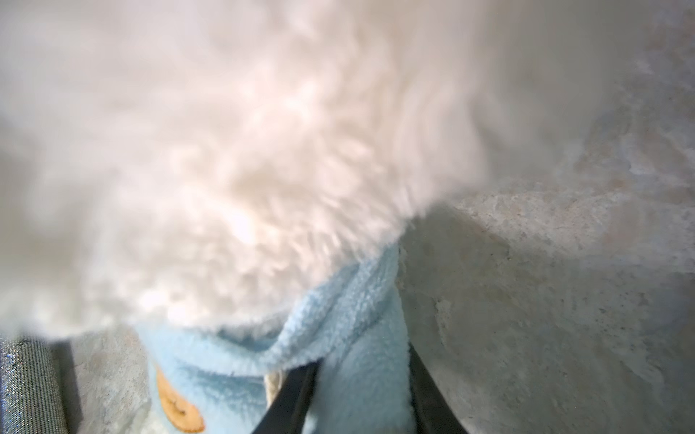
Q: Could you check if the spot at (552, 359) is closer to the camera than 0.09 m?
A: no
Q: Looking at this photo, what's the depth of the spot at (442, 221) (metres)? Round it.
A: around 0.15 m
